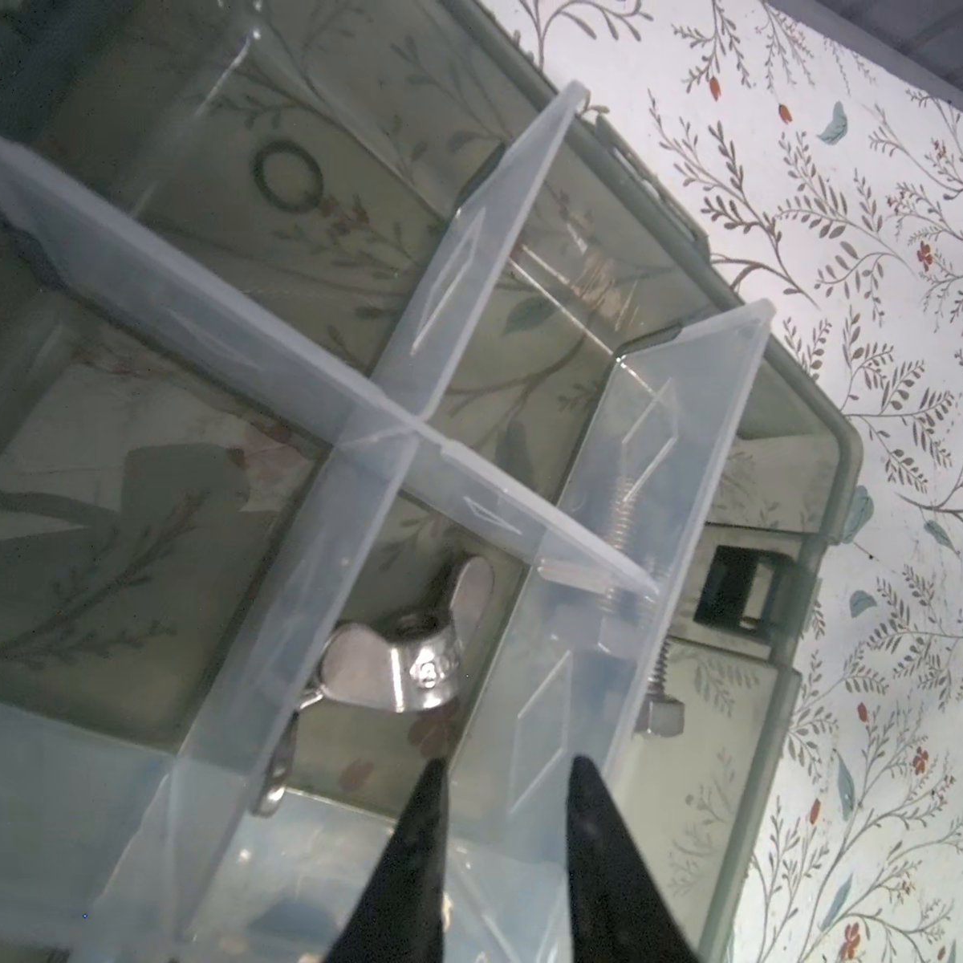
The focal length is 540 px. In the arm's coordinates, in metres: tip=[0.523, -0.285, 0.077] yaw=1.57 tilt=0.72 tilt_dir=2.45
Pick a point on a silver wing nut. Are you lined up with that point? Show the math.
Silver wing nut: at (402, 659)
Spot straight below the gripper: (427, 727)
Error right in the image ≈ -0.007 m
Error up in the image ≈ 0.015 m
Image right, in the arm's axes = (cos(yaw), sin(yaw)) = (cos(1.57), sin(1.57)) = (0.001, 1.000)
Image up, in the arm's axes = (-sin(yaw), cos(yaw)) = (-1.000, 0.001)
Move = error right × image right + error up × image up = -0.007 × (0.001, 1.000) + 0.015 × (-1.000, 0.001) = (-0.015, -0.007) m
Target = tip + move = (0.523, -0.285) + (-0.015, -0.007) = (0.508, -0.292) m
Length of the move = √((-0.015)² + (-0.007)²) = 0.017 m
Lined up (within 0.02 m)? 0.017 < 0.02, so yes
